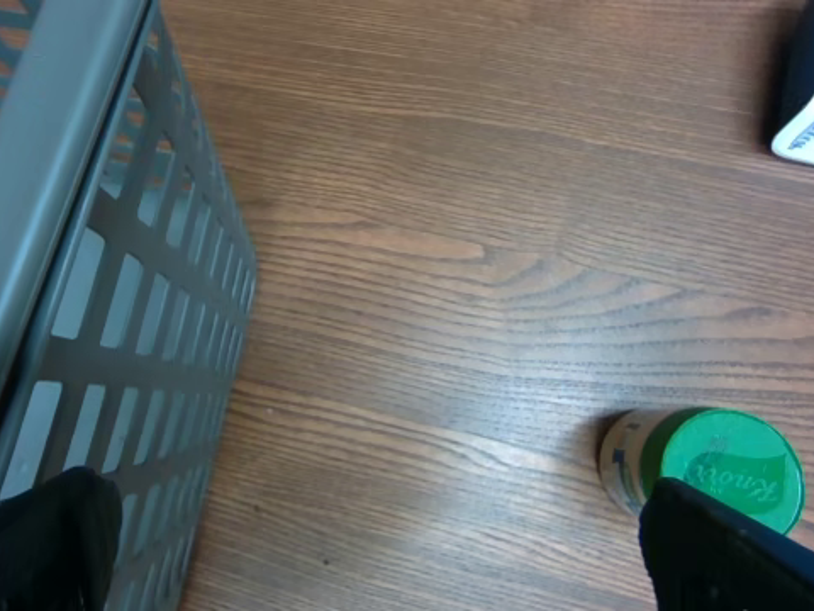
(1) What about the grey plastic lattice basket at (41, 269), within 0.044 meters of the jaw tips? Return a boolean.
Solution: False
